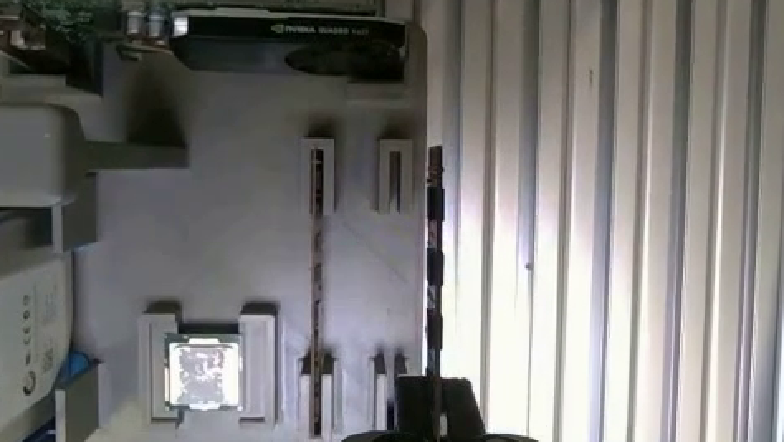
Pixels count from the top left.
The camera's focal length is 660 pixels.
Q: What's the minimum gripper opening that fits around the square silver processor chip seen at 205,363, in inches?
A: 1.4 in.
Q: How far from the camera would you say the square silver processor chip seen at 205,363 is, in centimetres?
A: 31.2 cm.
